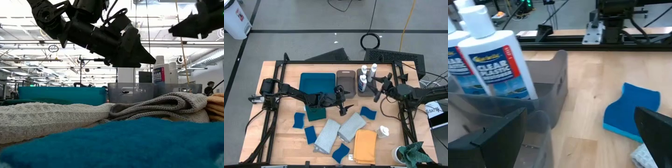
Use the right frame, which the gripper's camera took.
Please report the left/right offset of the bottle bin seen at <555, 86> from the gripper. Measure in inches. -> Looks like 1.0 inches left.
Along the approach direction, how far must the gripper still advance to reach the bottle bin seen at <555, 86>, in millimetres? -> About 108 millimetres along the axis.
